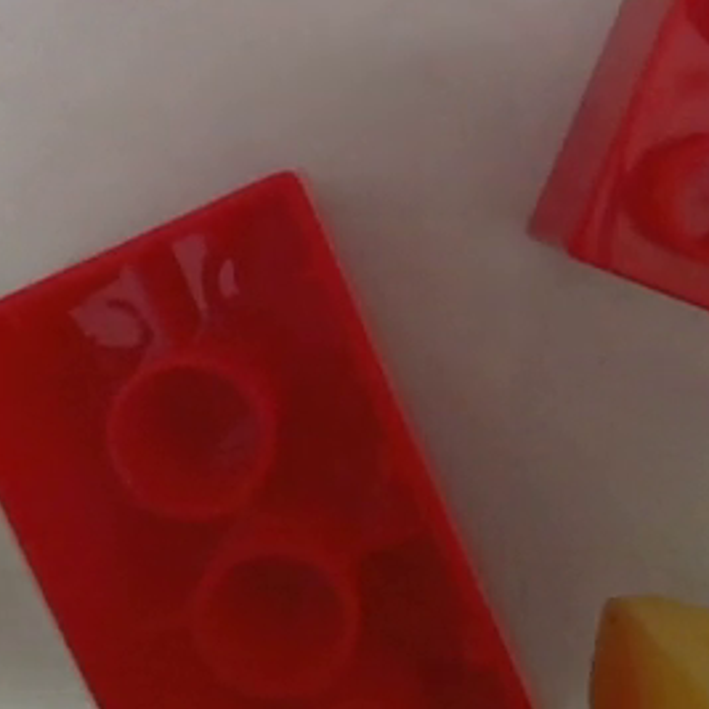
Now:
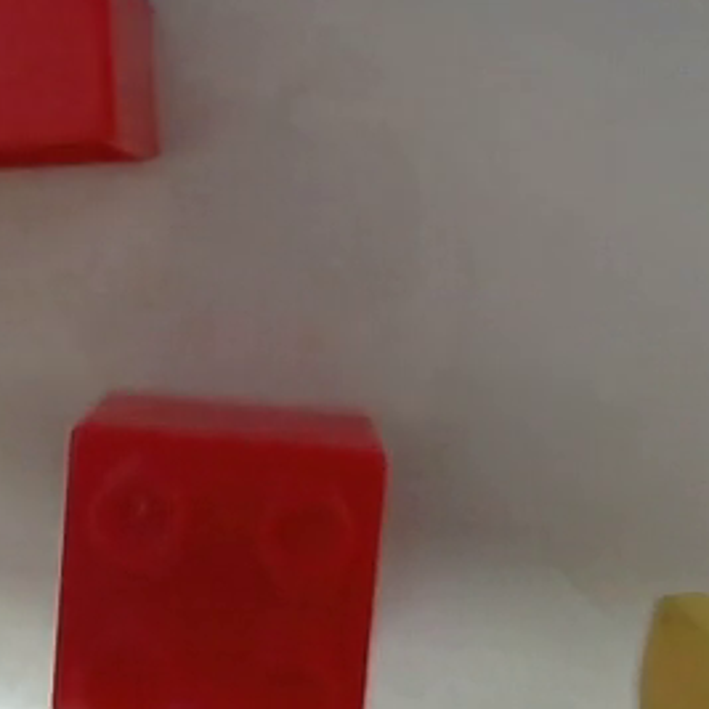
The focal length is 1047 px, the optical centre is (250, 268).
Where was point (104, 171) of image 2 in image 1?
out of view
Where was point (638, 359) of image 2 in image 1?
out of view
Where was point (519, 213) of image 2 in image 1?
out of view
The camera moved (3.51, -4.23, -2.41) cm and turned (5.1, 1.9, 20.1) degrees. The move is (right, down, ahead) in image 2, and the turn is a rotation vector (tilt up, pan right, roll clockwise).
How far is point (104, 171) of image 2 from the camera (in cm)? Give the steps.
Same point in image 1: out of view, so can't triangulate
Depth by eye ≈ 12.1 cm
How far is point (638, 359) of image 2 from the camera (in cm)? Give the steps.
Same point in image 1: out of view, so can't triangulate
Depth by eye ≈ 12.0 cm
